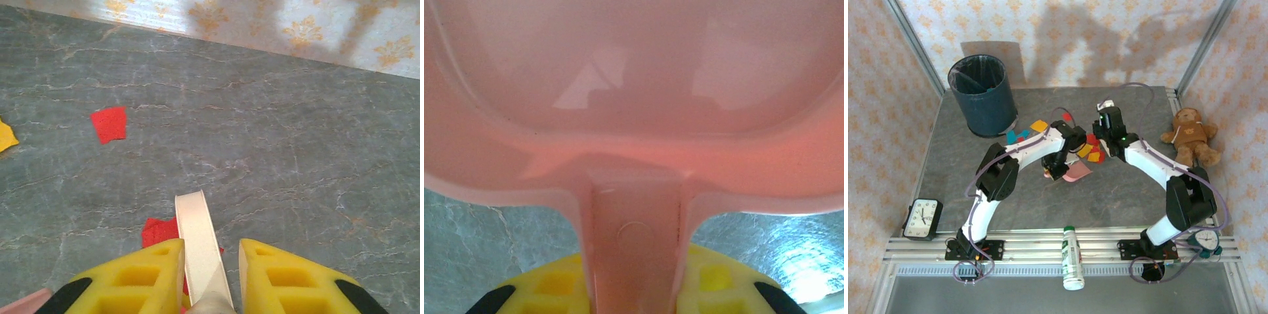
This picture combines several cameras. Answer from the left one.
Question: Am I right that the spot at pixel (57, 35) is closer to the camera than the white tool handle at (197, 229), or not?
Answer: No.

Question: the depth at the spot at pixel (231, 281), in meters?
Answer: It's roughly 0.235 meters from the lens.

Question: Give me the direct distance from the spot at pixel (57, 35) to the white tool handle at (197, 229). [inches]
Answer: That's roughly 14.7 inches.

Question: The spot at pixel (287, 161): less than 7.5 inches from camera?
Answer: No.

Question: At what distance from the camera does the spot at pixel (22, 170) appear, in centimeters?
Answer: The depth is 26.6 centimeters.

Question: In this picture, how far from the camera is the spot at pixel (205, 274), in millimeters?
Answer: Approximately 148 millimeters.

